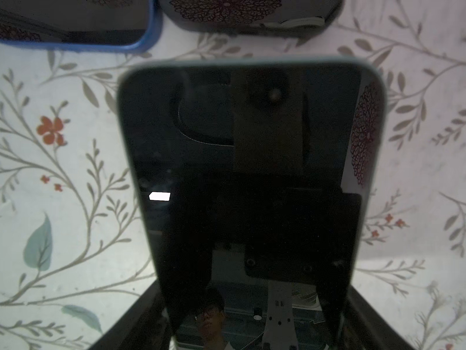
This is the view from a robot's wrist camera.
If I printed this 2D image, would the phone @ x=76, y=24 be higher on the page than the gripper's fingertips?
Yes.
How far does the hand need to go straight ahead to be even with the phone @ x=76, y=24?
3.0 centimeters or so.
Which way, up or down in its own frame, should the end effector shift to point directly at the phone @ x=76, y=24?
Move the gripper up.
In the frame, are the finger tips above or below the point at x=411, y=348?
In the frame, the finger tips are above the point at x=411, y=348.
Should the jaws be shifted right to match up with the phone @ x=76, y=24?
No.
